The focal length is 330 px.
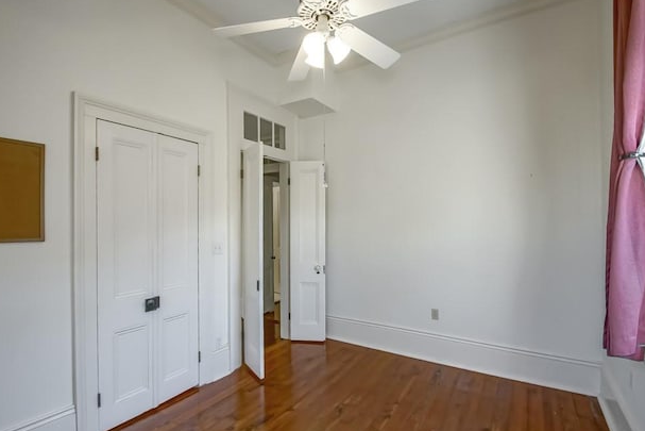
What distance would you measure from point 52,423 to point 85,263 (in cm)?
97

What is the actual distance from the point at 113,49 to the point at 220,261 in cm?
191

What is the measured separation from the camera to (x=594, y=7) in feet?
8.89

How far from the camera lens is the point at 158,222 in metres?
2.64

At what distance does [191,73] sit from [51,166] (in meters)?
1.39

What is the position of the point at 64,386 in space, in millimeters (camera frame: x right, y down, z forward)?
(-1645, 1089, 2110)

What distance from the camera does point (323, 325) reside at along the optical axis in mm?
4017

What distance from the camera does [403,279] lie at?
3631 millimetres

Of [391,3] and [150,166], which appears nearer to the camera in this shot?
[391,3]

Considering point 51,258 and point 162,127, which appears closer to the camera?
point 51,258

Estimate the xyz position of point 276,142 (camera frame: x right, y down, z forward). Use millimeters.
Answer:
(-555, -893, 3980)

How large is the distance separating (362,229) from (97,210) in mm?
2619

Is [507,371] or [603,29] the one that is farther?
[507,371]

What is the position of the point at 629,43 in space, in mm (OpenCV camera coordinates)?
(1501, -842, 1580)

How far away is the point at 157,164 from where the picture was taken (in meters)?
2.63

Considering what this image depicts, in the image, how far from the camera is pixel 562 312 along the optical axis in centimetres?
283

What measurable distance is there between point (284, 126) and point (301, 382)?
286 cm

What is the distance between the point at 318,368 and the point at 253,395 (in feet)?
2.41

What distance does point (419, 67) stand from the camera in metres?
3.52

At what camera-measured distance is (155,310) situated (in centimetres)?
262

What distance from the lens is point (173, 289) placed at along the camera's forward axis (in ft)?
9.04

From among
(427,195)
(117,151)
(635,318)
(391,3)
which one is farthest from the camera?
(427,195)

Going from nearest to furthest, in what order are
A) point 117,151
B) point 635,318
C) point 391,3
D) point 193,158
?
point 635,318, point 391,3, point 117,151, point 193,158
